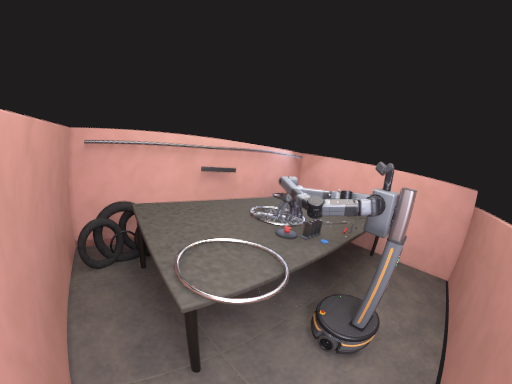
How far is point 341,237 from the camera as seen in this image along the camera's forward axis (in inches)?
70.08

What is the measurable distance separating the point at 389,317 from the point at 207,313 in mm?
1886

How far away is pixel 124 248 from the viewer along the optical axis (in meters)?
2.255

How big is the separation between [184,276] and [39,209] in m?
1.208

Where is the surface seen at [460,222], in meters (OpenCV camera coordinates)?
(3.230, 0.482, 2.004)

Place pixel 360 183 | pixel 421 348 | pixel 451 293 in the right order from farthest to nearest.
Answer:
pixel 360 183 → pixel 451 293 → pixel 421 348

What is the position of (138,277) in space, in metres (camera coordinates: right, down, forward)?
(-1.266, 0.921, 1.795)

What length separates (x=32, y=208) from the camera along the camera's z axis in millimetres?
719

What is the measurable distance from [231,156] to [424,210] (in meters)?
3.388

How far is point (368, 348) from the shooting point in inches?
46.83

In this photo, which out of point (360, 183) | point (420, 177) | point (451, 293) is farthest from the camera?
point (360, 183)

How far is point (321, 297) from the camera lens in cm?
195.5

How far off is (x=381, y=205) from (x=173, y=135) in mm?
2575

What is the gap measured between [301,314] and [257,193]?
2.493 metres

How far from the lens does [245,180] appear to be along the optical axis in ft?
11.770

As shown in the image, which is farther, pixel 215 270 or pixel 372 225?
pixel 372 225

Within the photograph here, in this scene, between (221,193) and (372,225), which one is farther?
(221,193)

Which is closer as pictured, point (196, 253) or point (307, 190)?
point (196, 253)

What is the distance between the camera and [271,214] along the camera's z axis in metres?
2.208

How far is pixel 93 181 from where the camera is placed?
198.4 cm

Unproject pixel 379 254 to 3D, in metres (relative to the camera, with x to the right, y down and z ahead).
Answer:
(2.277, 1.152, 3.135)

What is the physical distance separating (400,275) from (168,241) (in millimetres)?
3197

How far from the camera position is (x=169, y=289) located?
82.0 centimetres
